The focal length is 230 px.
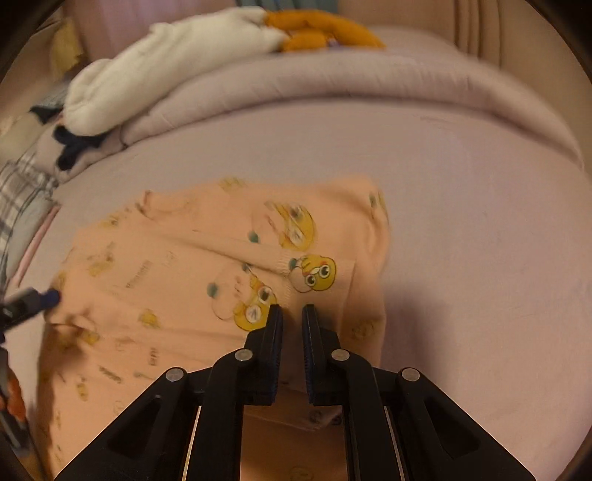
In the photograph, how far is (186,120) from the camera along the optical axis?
12.91 inches

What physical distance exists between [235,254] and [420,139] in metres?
0.251

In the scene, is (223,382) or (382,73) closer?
(223,382)

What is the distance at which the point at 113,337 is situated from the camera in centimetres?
14.1

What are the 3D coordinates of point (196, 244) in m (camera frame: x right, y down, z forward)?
(-0.080, -0.010, 0.171)

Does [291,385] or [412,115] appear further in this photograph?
[412,115]

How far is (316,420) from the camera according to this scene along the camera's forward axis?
0.323ft

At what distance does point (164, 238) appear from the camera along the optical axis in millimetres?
185

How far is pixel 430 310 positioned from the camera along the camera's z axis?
0.124 metres

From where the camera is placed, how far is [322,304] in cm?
12.5

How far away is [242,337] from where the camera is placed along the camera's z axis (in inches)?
5.02

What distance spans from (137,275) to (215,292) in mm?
93

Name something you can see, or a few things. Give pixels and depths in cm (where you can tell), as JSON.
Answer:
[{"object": "orange plush toy", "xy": [318, 30]}, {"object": "white pillow", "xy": [159, 63]}, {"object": "rolled lilac quilt", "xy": [332, 85], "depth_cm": 25.9}]

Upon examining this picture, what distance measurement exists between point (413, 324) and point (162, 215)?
24.7 cm

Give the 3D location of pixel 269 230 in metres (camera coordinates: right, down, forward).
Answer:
(-0.019, -0.019, 0.167)

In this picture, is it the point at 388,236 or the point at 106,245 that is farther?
the point at 106,245

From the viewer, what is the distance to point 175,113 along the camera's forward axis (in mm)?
321

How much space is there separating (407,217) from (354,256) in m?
0.068
